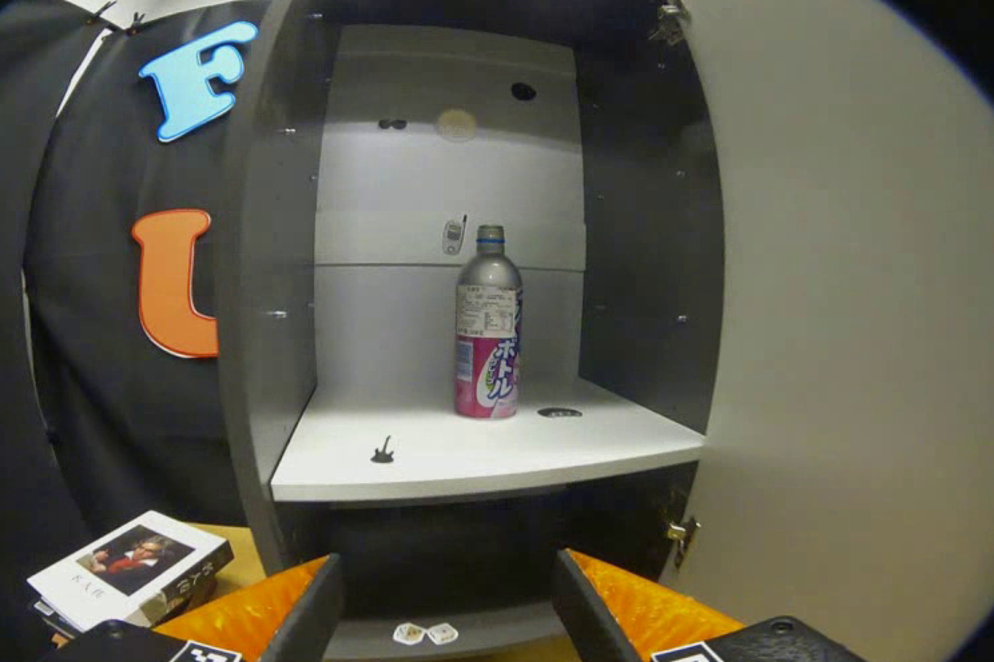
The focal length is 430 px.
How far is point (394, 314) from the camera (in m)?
0.493
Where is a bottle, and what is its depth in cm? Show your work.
Position in the image: (486, 323)
Opposite edges: (454, 321), (521, 321)
Span in the image = 521 - 454 = 67 px
Physical span ≈ 6.0 cm
Distance = focal length * physical span / span in the image = 430 * 6.0 / 67 = 38.5 cm
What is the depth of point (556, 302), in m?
0.532
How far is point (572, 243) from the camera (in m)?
0.515
